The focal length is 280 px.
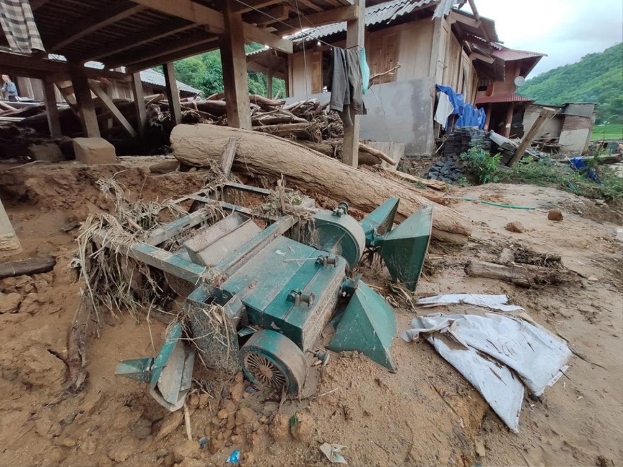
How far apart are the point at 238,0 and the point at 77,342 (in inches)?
163

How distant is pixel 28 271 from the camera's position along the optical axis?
2.53m

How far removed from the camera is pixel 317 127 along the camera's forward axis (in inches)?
255

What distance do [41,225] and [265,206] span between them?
9.34 ft

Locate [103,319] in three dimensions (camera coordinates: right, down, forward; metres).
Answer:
(-1.76, 0.73, 2.39)

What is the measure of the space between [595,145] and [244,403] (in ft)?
69.5

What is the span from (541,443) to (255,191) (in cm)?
279

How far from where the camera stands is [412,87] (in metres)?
8.84

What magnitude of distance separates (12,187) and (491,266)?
19.3 ft

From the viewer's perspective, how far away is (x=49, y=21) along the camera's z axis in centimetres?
437

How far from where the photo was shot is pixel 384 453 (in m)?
1.44

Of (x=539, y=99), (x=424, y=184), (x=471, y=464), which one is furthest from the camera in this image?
(x=539, y=99)

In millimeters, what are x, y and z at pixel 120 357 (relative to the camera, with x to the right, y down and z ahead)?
(-1456, 942, 2145)

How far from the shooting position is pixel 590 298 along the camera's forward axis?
291 cm

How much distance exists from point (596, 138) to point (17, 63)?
30.9 metres

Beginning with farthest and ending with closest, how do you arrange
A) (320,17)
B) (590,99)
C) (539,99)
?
(539,99)
(590,99)
(320,17)

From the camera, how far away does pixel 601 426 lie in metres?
1.69

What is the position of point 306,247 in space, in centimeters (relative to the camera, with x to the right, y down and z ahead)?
(-4, 11, 219)

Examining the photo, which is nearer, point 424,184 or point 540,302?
point 540,302

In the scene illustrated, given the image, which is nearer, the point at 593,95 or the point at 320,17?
the point at 320,17

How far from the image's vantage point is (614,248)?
418 cm

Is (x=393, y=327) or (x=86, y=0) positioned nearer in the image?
(x=393, y=327)

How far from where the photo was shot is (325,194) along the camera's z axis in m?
3.95
